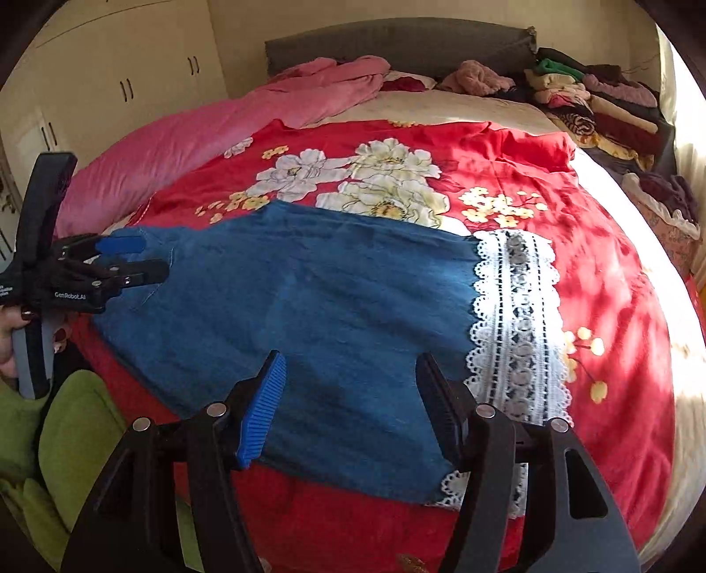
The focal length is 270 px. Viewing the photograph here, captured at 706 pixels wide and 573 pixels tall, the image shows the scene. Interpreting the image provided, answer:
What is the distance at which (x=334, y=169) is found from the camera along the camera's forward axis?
375 mm

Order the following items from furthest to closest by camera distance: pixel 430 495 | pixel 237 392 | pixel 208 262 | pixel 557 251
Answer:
pixel 208 262
pixel 557 251
pixel 430 495
pixel 237 392

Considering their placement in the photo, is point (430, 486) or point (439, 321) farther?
point (439, 321)

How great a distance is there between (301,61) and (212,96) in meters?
1.163

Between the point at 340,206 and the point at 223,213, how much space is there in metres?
0.176

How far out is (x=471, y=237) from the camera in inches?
8.39

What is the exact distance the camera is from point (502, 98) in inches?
41.87

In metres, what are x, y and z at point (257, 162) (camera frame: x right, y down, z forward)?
(-0.166, -0.228, 0.429)

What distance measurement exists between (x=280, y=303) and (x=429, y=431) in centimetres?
14.0

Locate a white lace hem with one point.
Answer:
(516, 326)

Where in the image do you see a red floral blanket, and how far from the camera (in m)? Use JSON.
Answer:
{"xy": [507, 146], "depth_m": 0.374}

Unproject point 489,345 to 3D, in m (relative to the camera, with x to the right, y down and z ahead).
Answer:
(0.088, 0.035, 0.153)

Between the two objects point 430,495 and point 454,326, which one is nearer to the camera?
point 430,495

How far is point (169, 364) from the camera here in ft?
0.592

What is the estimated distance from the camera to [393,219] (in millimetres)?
256

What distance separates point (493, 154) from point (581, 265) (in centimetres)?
29.9

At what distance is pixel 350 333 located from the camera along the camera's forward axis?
18.2 cm

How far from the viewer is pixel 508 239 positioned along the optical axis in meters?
0.194

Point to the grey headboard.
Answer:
(397, 39)

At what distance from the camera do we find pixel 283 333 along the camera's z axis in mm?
187
